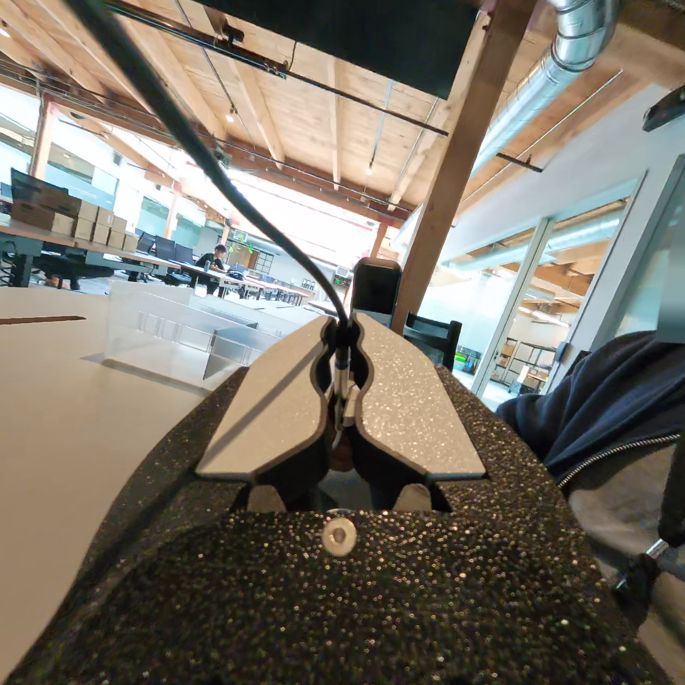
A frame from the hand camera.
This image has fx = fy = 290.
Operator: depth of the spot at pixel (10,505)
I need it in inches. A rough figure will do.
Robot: 6 in
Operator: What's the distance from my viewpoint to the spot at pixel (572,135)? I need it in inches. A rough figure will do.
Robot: 109 in
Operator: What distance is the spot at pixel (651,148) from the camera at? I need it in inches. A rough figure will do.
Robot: 75 in
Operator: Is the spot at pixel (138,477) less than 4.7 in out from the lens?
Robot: Yes
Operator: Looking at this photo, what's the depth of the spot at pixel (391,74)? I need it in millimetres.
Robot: 1789 mm
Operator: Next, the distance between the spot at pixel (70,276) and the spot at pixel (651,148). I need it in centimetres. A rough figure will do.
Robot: 428 cm
